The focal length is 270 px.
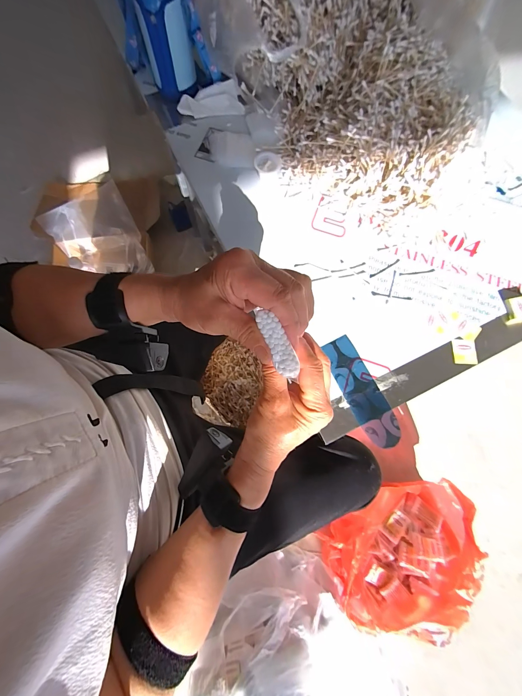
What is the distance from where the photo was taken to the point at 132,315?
0.817ft

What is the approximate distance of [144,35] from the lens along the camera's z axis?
536mm

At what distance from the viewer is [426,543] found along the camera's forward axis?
0.697m

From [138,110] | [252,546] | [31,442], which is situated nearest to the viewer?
[31,442]

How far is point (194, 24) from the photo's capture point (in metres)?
0.523

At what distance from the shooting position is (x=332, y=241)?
1.741ft

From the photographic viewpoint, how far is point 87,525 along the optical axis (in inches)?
6.05

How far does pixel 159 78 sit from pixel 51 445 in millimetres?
786

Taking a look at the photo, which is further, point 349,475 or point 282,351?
point 349,475

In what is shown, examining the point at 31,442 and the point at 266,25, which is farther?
the point at 266,25

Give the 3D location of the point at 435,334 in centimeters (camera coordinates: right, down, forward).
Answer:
(31.3, -2.4, 48.5)

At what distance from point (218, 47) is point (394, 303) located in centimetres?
60.2

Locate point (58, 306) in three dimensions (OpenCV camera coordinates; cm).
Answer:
(-18.2, -3.7, 24.3)

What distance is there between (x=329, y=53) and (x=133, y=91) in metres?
0.997

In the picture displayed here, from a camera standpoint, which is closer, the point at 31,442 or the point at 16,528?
the point at 16,528

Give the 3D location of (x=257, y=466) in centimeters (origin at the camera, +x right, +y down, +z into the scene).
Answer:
(-0.3, 10.6, 24.1)

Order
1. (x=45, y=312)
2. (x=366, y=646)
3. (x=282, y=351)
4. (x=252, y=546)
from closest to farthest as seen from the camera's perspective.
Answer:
1. (x=282, y=351)
2. (x=45, y=312)
3. (x=252, y=546)
4. (x=366, y=646)

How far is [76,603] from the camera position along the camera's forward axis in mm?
135

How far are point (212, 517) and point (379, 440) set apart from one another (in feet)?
1.010

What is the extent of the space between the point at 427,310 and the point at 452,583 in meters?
0.675

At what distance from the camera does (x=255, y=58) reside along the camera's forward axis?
0.560 meters

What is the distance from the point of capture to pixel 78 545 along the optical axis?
0.146 m

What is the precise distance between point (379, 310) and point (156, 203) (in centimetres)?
93.4
